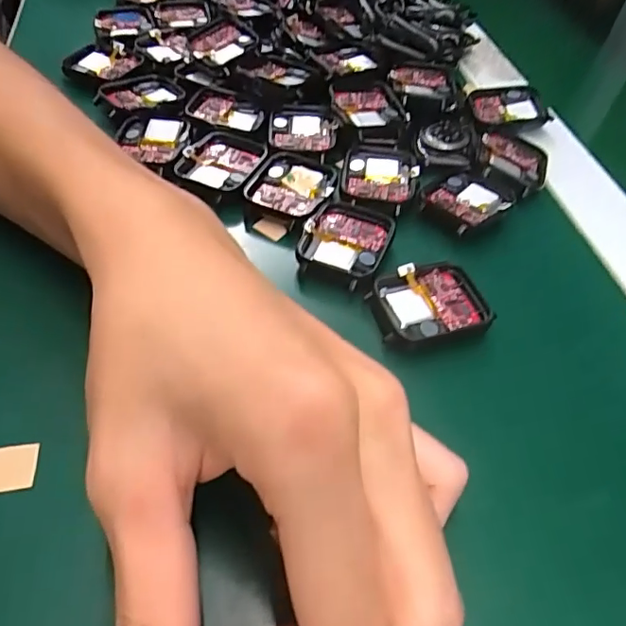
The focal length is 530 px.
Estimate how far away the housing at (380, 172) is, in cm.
26.8
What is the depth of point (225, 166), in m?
0.263
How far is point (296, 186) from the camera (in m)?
0.255
